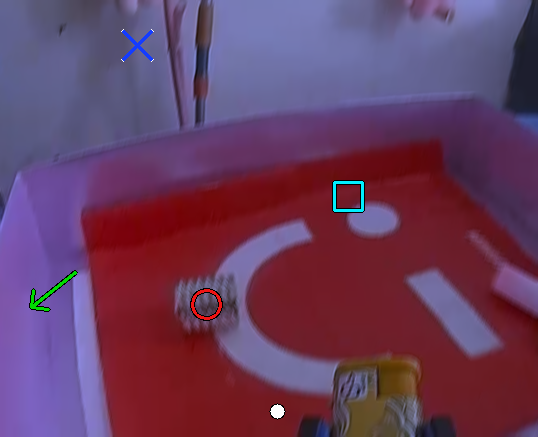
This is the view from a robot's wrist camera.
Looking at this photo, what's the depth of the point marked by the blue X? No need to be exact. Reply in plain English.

The distance between the camera and the point marked by the blue X comes out to 1124 millimetres.

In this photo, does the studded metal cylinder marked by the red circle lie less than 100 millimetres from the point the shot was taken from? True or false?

false

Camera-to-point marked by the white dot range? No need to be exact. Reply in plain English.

The z-distance from the camera to the point marked by the white dot is 204 millimetres.

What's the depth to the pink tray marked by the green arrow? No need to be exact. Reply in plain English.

The pink tray marked by the green arrow is at a depth of 234 millimetres.

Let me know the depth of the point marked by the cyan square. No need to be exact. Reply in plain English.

Measured from the camera, the point marked by the cyan square is 337 millimetres away.

